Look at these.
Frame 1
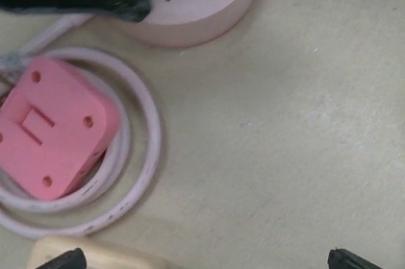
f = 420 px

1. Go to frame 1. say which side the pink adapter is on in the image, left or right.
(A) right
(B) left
B
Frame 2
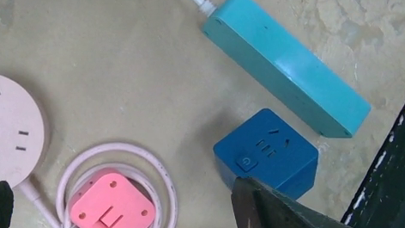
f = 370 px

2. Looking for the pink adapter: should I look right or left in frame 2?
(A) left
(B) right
A
